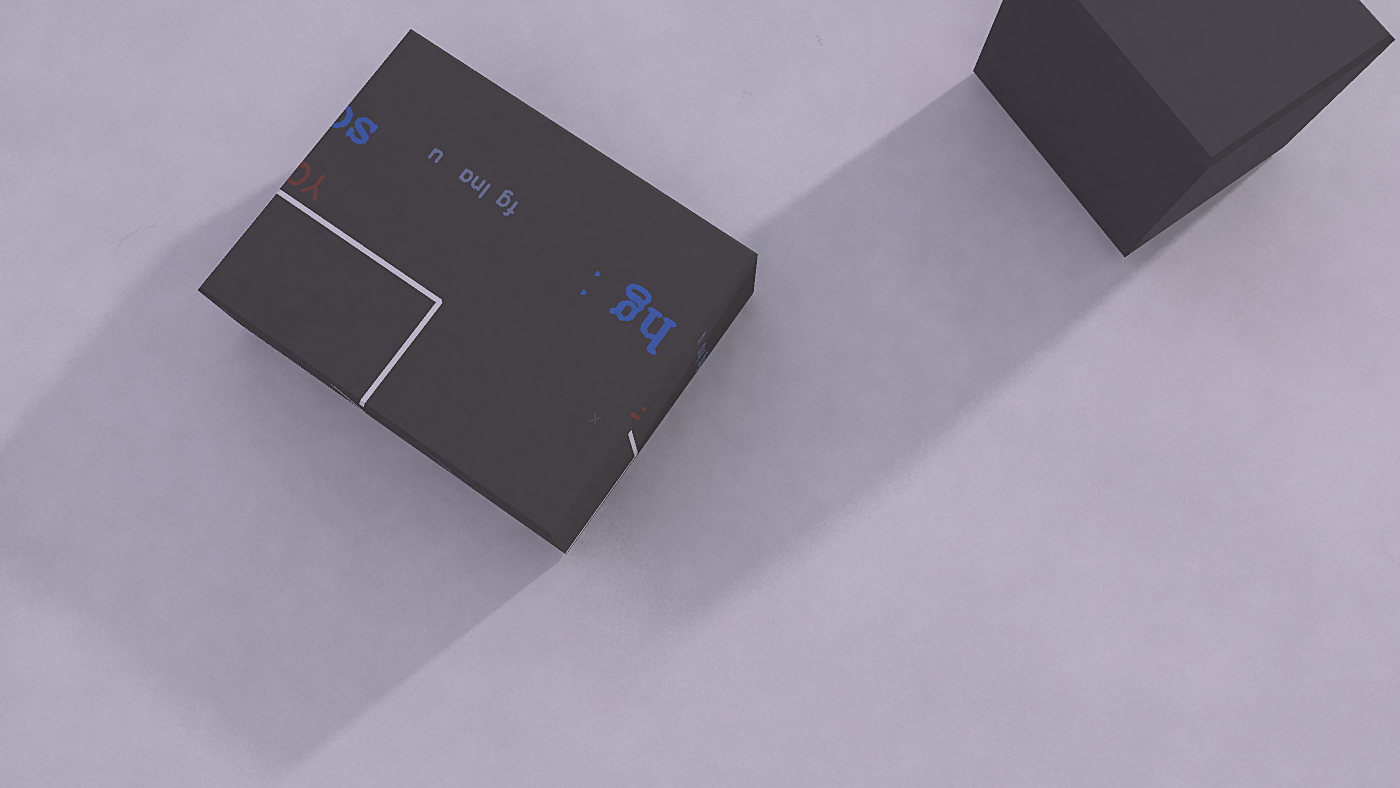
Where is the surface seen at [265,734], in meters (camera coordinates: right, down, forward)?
(-0.089, 0.069, 0.262)

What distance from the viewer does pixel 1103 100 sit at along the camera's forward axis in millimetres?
253

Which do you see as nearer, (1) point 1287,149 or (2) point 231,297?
(2) point 231,297

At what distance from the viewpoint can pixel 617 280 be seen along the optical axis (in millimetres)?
256

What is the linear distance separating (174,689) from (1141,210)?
222mm

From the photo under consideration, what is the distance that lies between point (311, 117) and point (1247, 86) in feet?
0.651

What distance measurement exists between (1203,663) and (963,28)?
150 mm

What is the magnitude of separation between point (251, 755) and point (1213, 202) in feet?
0.781

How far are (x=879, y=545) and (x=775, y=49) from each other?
0.117 metres

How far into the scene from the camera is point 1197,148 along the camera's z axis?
23.7 centimetres

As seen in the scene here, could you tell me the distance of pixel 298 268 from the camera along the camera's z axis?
257 mm

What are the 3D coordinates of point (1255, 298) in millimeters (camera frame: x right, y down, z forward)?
(122, -21, 282)

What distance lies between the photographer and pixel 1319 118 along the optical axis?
29.2 cm

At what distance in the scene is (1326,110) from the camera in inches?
11.52

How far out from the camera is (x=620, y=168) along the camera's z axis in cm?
26.2

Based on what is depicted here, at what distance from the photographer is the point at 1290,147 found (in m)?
0.291

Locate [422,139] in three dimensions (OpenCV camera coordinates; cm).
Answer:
(-5.7, -5.2, 26.3)

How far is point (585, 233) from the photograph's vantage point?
0.258m

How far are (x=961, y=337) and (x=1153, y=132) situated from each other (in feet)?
0.196

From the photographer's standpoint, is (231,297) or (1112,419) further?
(1112,419)
